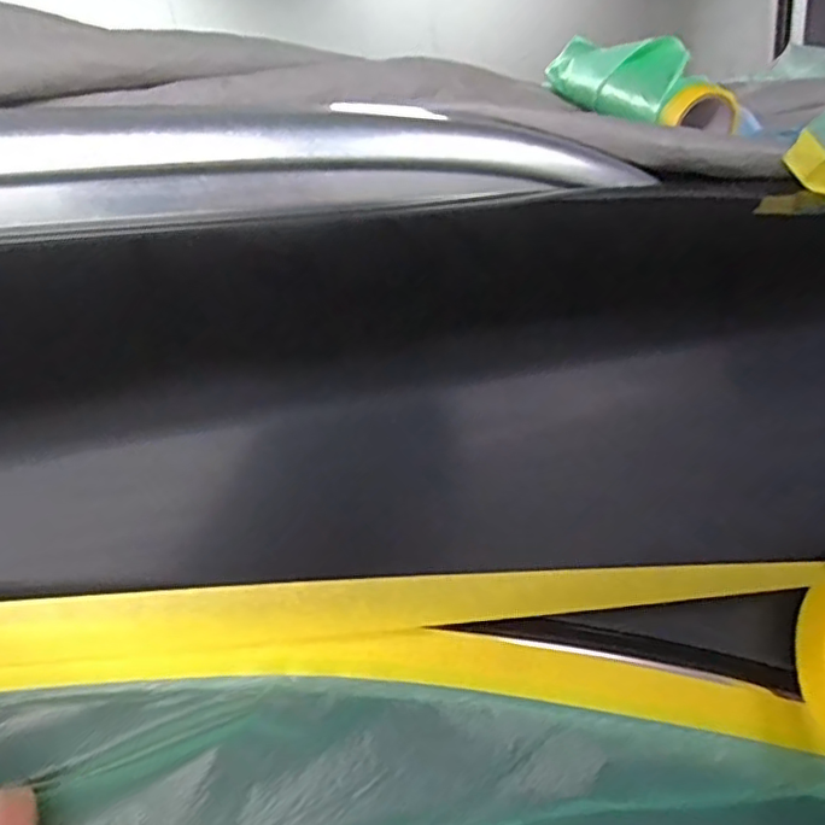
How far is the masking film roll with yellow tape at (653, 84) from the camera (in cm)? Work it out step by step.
Edge pixels: (544, 77), (734, 95)
Real size ≈ 11.3 cm
Apparent size = sqrt((734 - 544)^2 + (95 - 77)^2) = 191 px
Focal length ≈ 700 px
Distance from the camera = focal length * real size / apparent size = 700 * 11.3 / 191 = 41.4 cm
